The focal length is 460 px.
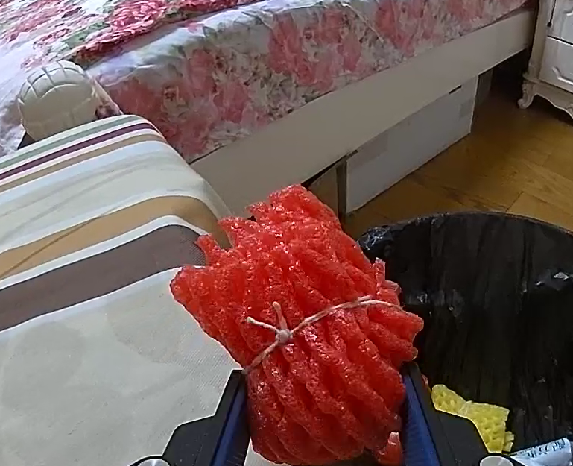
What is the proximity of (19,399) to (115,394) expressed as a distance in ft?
0.148

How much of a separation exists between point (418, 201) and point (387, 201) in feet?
0.285

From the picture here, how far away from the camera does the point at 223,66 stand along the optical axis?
630 millimetres

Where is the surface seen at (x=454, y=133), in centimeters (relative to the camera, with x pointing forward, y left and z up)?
(137.3, -53.0, 32.5)

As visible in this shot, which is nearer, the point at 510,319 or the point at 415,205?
the point at 510,319

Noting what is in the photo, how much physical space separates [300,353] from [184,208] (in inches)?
6.33

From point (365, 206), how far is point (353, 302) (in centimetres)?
111.7

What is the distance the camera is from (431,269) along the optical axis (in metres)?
0.316

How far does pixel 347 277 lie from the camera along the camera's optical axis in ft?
0.341

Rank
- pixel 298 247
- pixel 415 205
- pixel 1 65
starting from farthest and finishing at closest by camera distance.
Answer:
pixel 415 205
pixel 1 65
pixel 298 247

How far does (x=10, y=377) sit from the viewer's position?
0.162m

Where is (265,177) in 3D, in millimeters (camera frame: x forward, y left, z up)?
(818, 38, 99)

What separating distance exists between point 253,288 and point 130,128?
261mm

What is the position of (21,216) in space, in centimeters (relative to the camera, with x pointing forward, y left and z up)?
(24.7, 16.2, 1.3)

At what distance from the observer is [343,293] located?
103 millimetres

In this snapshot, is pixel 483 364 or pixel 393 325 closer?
pixel 393 325

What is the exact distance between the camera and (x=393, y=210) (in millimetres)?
1187

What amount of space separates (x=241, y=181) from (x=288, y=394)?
696 mm

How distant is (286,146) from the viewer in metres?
0.816

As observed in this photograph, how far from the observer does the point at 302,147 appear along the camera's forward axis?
85.0cm

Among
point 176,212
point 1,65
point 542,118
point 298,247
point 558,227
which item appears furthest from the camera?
point 542,118

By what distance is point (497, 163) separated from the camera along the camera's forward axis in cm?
132.4
